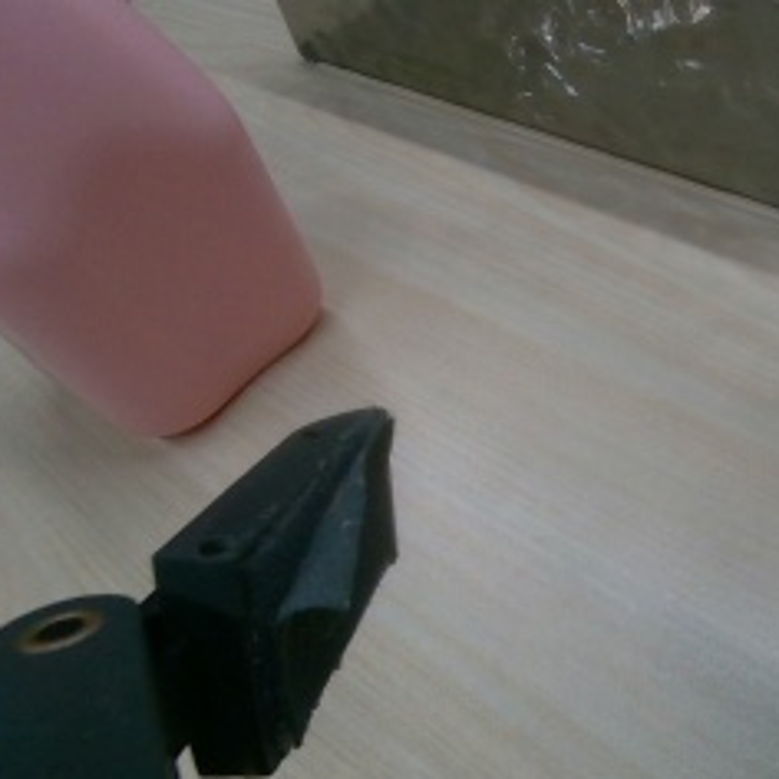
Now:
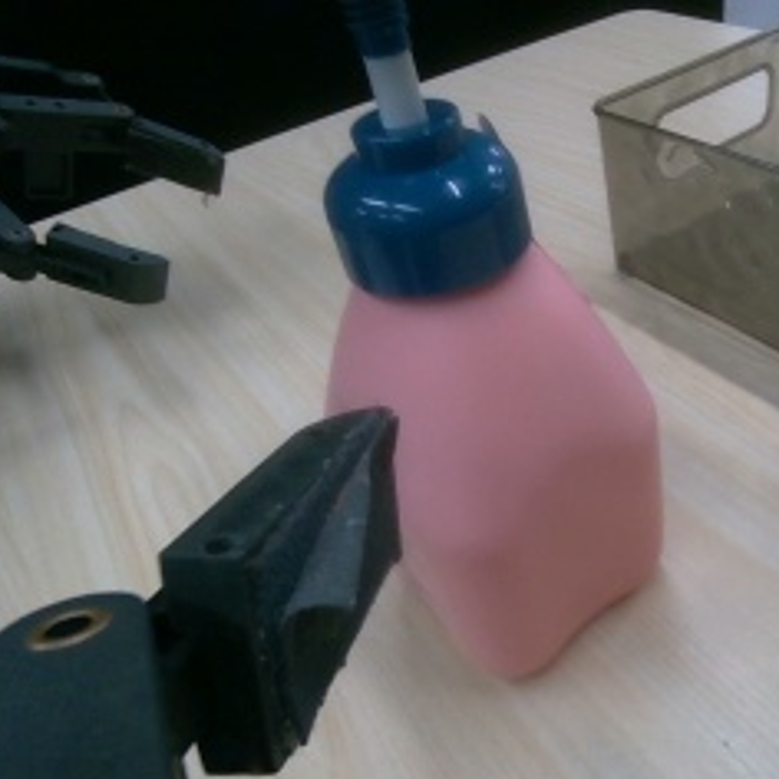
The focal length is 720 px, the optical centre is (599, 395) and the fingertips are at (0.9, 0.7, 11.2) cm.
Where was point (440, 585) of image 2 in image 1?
out of view
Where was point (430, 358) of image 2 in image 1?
out of view
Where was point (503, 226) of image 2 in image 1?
out of view
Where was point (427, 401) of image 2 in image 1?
out of view
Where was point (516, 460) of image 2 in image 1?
[39, 160]
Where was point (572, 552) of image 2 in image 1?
[177, 281]
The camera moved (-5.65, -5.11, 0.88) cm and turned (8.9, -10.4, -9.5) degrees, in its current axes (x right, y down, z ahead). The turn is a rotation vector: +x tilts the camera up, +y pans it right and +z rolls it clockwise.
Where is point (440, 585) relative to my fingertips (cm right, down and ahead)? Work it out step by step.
Match in image 1: out of view, so can't triangulate
Depth by eye ≈ 16.4 cm
Right of the camera = (x − centre x) × depth / focal length = (440 − 599) × 16.4 / 720 = -3.6 cm
Down from the camera = (y − centre y) × depth / focal length = (585 − 395) × 16.4 / 720 = 4.3 cm
Offset = (right, down, depth) − fingertips = (-3.6, 4.3, 16.4) − (0.9, 0.7, 11.2) = (-4.5, 3.6, 5.2) cm
Would the fingertips close on that exact spot? no
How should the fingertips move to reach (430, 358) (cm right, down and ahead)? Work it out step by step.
Match in image 1: out of view, so can't triangulate
Depth by eye ≈ 13.7 cm
Right of the camera = (x − centre x) × depth / focal length = (430 − 599) × 13.7 / 720 = -3.2 cm
Down from the camera = (y − centre y) × depth / focal length = (358 − 395) × 13.7 / 720 = -0.7 cm
Offset = (right, down, depth) − fingertips = (-3.2, -0.7, 13.7) − (0.9, 0.7, 11.2) = (-4.1, -1.4, 2.5) cm
Would the fingertips close on that exact spot? no
